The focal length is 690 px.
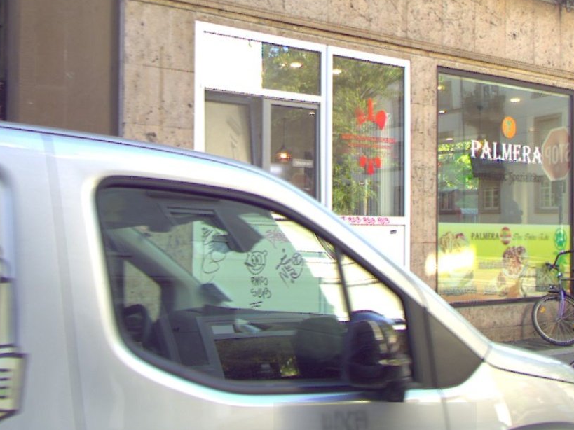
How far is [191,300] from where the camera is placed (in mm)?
3363

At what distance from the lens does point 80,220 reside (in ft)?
5.11

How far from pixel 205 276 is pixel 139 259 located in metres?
0.38

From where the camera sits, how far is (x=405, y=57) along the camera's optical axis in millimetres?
8137

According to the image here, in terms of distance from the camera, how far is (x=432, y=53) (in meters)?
8.47

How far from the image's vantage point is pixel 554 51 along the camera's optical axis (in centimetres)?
995

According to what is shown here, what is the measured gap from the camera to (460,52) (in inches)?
345

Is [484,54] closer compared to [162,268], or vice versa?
[162,268]

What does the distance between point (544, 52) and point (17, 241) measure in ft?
31.3

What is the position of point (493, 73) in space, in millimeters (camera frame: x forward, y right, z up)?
(9160, 2576, 1717)

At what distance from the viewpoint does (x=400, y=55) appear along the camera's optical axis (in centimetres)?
812

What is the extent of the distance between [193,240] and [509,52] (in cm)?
844

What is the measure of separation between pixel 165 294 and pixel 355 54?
504cm

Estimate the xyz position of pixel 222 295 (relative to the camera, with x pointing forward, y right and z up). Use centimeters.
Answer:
(341, -32, -38)

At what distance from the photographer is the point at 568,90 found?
10160mm

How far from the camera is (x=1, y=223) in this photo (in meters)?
1.44

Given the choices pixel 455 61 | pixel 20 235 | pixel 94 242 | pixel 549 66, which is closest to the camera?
pixel 20 235

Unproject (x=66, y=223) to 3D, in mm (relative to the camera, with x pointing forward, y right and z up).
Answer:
(1368, -450, -16)

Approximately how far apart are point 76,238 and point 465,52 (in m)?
7.97

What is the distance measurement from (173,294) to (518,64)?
7.45 m

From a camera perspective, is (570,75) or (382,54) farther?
(570,75)

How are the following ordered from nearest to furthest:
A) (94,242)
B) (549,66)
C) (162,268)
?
(94,242) < (162,268) < (549,66)
